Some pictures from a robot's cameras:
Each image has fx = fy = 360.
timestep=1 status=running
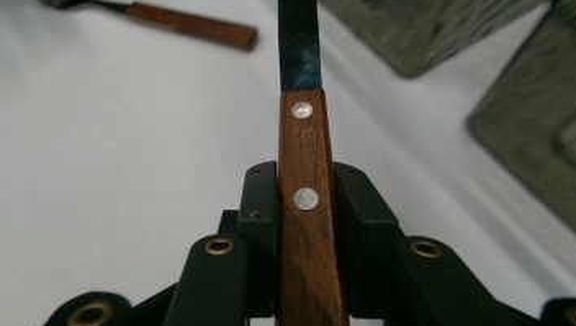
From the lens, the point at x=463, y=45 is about 21 centimetres away.
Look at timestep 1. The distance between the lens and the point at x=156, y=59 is 23 centimetres.
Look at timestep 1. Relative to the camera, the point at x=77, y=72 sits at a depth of 23 centimetres.
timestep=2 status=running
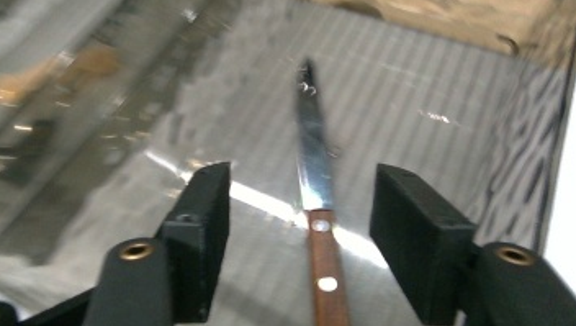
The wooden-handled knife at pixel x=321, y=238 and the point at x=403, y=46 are 14 centimetres apart.
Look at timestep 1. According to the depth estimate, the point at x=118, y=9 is 25 centimetres from the camera.
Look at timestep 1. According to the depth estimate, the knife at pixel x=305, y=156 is 9 centimetres from the camera.
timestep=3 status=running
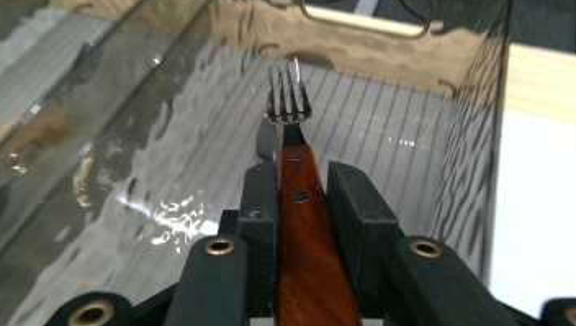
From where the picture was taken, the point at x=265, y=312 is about 8 centimetres away.
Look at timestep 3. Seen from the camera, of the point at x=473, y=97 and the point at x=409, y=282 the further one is the point at x=473, y=97.
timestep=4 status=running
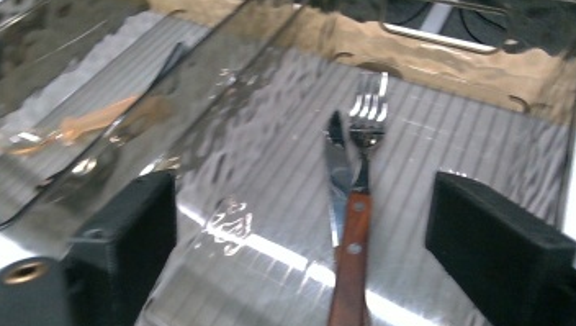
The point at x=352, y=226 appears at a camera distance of 21 centimetres.
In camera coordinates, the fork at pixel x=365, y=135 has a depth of 25 centimetres.
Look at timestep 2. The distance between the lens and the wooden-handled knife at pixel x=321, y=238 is 18 centimetres.
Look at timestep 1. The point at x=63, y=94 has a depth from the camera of 22 centimetres.
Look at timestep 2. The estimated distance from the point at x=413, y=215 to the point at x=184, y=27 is 24 centimetres.
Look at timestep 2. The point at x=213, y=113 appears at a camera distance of 22 centimetres.
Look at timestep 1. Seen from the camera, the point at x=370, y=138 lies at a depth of 19 centimetres.
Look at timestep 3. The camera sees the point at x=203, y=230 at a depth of 20 centimetres.
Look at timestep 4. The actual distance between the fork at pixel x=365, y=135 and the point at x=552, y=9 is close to 13 centimetres.
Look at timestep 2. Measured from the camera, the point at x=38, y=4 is 27 centimetres away.
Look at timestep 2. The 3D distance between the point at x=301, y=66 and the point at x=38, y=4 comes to 22 centimetres.
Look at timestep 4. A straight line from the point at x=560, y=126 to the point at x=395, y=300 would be 12 centimetres long.
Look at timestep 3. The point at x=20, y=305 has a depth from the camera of 18 centimetres.
